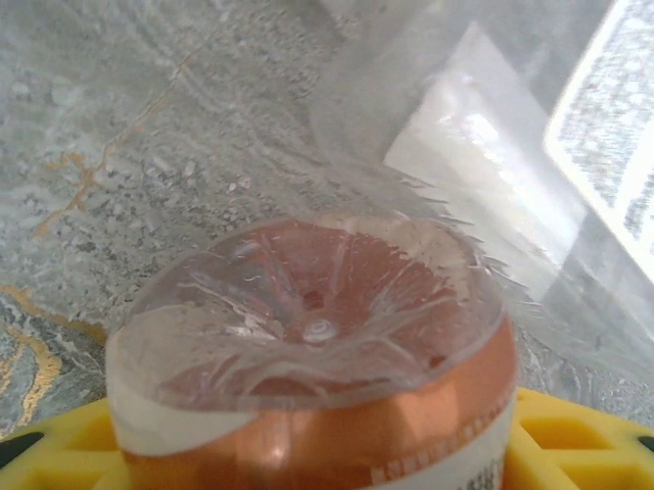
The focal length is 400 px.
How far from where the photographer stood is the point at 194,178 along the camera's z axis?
0.320 ft

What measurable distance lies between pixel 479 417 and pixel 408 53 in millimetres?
101

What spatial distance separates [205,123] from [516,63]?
0.106 m

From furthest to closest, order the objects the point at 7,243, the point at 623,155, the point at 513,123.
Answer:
the point at 623,155
the point at 513,123
the point at 7,243

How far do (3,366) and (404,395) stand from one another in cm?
8.7

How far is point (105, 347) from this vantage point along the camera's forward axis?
93 millimetres

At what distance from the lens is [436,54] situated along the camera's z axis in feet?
0.401

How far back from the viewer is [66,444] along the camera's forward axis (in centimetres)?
6.1

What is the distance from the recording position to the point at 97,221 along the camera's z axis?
0.090m

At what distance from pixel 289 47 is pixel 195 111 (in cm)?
3.0

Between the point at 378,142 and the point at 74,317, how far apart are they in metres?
0.090

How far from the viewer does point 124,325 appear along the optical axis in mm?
88

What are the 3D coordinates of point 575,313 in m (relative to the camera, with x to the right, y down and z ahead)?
(0.100, 0.028, 0.163)

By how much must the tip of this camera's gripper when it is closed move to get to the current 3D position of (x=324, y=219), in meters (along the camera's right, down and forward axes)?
(-0.003, -0.042, 0.019)

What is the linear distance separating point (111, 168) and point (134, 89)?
1.9 centimetres

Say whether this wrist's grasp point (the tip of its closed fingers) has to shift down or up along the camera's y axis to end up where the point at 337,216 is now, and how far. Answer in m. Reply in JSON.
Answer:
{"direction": "up", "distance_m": 0.043}

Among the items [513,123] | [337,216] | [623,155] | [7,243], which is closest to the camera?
[7,243]

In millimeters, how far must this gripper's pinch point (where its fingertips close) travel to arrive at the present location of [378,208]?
54

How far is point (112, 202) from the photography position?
9.1 centimetres

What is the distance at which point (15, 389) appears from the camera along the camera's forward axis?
0.286 ft

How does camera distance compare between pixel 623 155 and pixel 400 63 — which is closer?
pixel 400 63

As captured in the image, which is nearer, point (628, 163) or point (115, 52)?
point (115, 52)

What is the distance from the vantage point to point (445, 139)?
12.7 cm

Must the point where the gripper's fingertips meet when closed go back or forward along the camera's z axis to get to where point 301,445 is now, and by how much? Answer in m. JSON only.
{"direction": "back", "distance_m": 0.043}

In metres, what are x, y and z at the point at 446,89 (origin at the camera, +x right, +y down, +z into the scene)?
(0.036, -0.049, 0.125)

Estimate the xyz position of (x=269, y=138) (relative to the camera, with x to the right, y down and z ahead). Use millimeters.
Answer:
(-16, -28, 104)

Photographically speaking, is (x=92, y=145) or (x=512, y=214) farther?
(x=512, y=214)
